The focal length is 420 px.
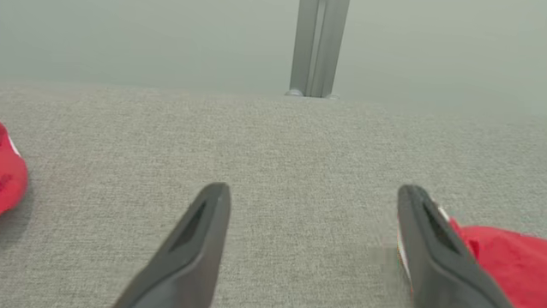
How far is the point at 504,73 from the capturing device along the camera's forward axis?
791 mm

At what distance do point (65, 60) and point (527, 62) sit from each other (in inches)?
32.89

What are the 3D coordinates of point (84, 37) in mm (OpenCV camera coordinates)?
(-306, -189, 707)

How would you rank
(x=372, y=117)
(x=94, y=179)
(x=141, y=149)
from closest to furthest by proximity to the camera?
1. (x=94, y=179)
2. (x=141, y=149)
3. (x=372, y=117)

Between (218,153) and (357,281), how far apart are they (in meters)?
0.149

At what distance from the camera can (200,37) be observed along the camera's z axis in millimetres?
722

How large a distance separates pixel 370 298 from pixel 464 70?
0.684m

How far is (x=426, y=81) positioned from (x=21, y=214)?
714mm

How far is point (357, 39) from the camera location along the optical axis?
0.735m

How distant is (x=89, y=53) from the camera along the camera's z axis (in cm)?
72.2

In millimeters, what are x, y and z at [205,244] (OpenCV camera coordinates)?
(-14, 18, 85)

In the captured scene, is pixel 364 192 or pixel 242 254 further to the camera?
pixel 364 192

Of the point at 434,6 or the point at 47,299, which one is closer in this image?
the point at 47,299

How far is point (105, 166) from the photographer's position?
11.73 inches

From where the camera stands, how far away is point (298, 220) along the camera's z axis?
265 millimetres

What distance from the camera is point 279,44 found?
0.740m

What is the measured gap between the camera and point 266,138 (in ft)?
1.152

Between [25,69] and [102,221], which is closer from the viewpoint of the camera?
[102,221]

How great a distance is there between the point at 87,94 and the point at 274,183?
0.724 ft

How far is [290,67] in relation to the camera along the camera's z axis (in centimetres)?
76.4

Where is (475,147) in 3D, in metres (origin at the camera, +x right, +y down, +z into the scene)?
(0.186, -0.006, 0.377)

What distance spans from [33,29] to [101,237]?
1.928 ft

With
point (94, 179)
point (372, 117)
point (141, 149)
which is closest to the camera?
point (94, 179)
